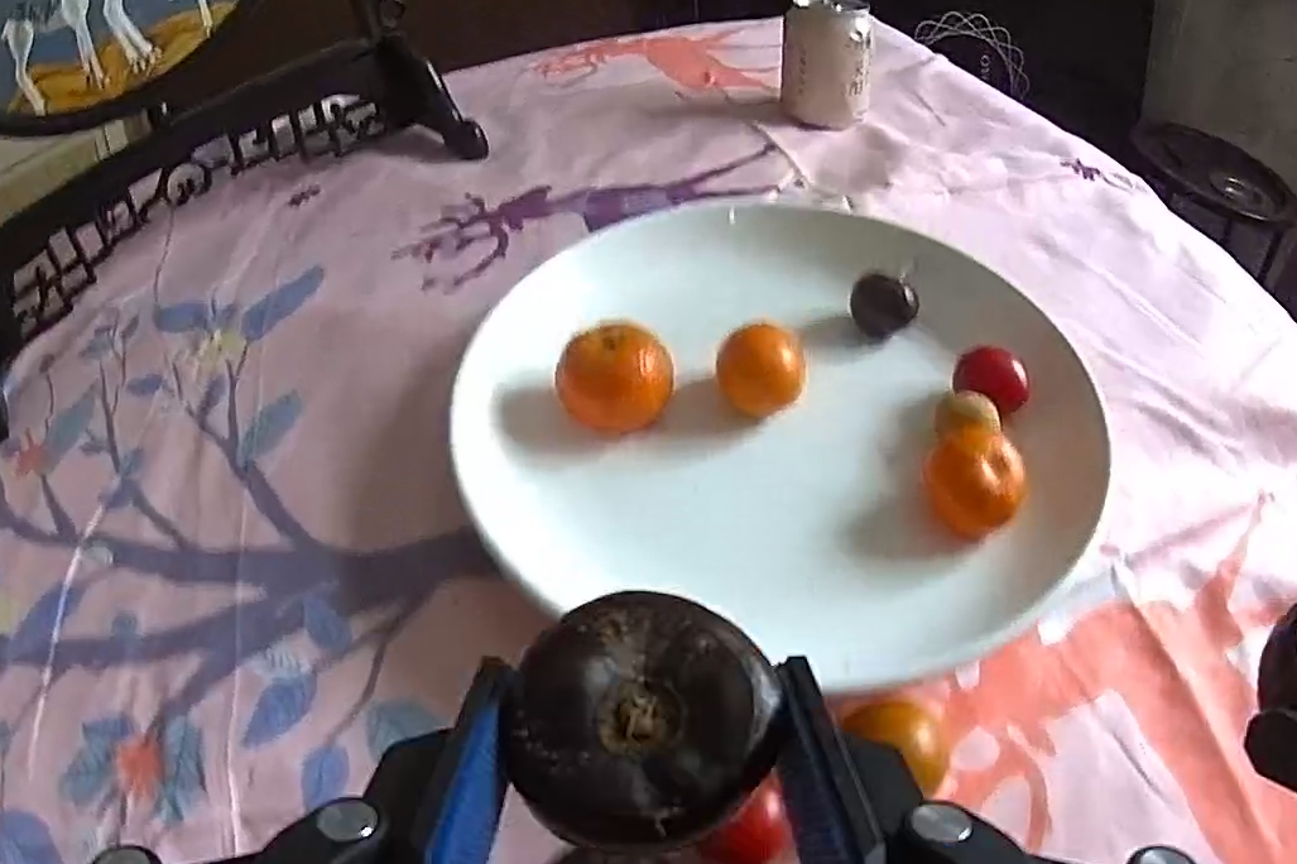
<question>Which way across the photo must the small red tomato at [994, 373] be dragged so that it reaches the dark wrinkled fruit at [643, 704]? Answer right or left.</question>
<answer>left</answer>
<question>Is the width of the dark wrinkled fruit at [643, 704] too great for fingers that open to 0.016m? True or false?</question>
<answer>true</answer>
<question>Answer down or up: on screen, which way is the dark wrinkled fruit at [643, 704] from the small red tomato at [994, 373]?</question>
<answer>down</answer>
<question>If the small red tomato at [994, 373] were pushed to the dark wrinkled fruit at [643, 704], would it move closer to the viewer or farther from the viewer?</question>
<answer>closer</answer>
